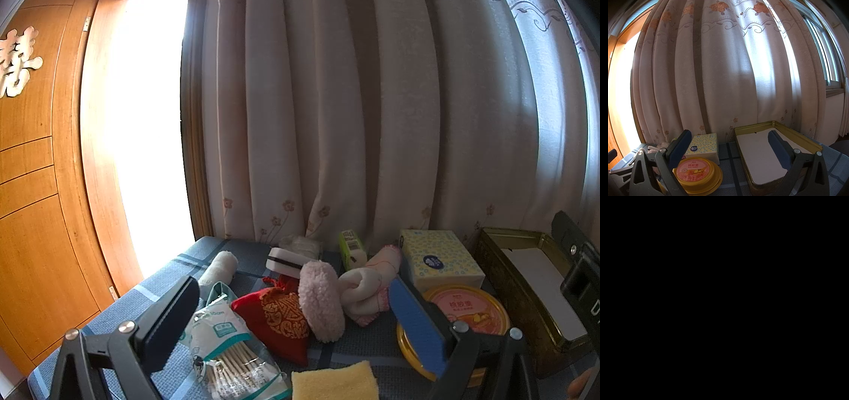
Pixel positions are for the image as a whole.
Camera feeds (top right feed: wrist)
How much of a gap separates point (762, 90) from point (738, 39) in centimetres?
22.6

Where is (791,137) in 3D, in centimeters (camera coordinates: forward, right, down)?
(26.2, 22.0, 11.9)

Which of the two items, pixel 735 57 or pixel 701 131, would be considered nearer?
pixel 735 57

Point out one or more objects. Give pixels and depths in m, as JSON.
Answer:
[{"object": "tissue pack", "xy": [704, 146], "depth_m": 0.244}]

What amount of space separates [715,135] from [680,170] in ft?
0.627

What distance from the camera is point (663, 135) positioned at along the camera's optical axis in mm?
320

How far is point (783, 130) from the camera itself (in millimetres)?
319

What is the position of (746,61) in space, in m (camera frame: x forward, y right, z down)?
(0.320, 0.065, -0.159)

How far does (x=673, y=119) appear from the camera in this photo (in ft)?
1.025

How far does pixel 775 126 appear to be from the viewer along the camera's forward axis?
383 mm

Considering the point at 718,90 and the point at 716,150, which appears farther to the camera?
the point at 718,90

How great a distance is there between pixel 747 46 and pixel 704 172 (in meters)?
0.451

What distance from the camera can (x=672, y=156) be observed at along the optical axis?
0.061 m

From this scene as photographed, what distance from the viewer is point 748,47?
1.108 ft

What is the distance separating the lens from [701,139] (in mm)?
284

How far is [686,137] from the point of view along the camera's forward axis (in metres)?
0.091

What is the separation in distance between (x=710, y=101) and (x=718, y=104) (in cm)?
2.9

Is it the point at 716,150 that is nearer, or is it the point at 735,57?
the point at 716,150
